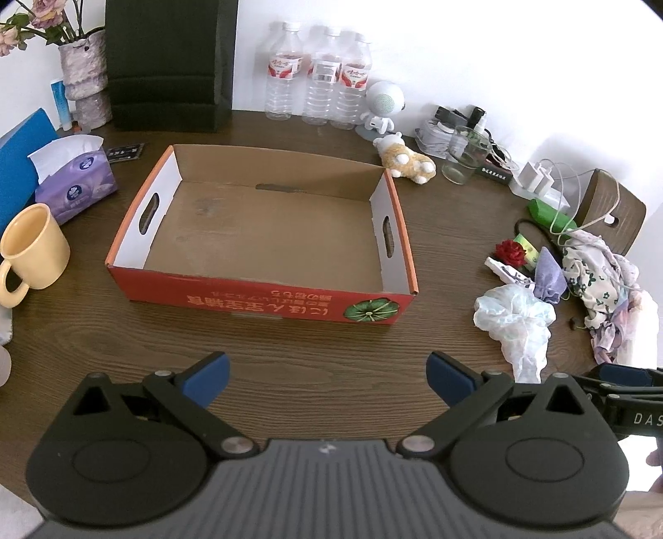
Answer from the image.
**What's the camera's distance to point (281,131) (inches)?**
Approx. 23.3 in.

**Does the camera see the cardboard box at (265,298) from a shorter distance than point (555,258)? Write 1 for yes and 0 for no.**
1

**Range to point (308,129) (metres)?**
Approx. 0.614 m.

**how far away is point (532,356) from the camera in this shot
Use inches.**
Approx. 13.4 in.

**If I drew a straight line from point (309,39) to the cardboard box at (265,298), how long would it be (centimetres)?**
Approx. 54.0 cm.

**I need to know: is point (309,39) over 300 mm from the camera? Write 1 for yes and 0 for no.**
1

